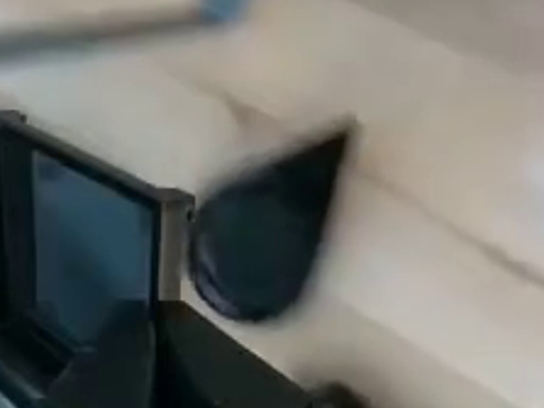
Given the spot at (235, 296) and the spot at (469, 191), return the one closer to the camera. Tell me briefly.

The spot at (469, 191) is closer to the camera.

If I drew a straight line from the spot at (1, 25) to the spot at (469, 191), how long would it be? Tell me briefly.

Roughly 0.196 meters in a straight line.

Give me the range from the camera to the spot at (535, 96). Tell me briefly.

0.235 meters from the camera.

